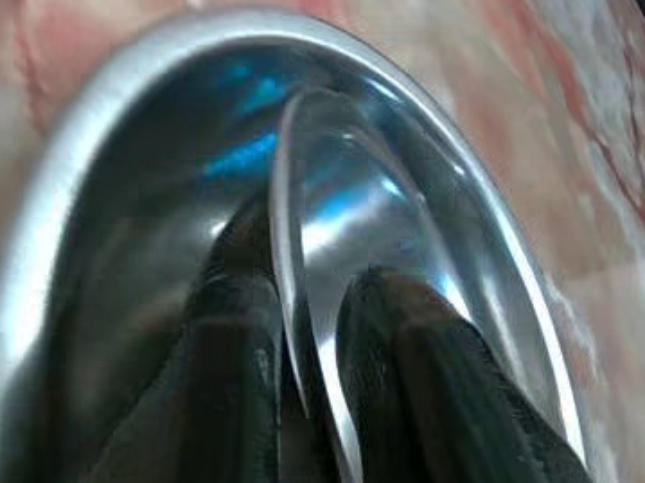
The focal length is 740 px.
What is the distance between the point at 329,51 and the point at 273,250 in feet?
0.26

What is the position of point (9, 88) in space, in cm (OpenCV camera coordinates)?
(-6.3, -3.1, 14.4)

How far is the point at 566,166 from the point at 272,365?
37.5 centimetres

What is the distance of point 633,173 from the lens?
0.54 meters

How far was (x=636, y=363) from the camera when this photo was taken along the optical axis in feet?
1.35

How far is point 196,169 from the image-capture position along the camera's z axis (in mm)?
155

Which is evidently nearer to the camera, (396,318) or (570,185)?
(396,318)

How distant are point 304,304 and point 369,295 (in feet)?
0.05

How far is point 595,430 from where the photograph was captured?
0.33m

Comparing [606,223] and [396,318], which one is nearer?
[396,318]

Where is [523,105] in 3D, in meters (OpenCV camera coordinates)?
(0.104, -0.071, 0.393)

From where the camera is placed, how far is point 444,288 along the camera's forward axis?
19.4cm

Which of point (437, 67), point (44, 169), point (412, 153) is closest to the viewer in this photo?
point (44, 169)

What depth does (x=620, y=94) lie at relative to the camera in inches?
22.85

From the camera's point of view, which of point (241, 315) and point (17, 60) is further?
point (17, 60)

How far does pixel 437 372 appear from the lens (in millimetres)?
72

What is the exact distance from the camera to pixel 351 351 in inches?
3.59

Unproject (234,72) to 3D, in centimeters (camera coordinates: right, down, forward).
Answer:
(-1.9, -3.7, 16.0)

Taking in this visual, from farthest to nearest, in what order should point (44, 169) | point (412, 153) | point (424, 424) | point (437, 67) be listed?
point (437, 67) > point (412, 153) > point (44, 169) > point (424, 424)

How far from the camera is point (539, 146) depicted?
392 mm
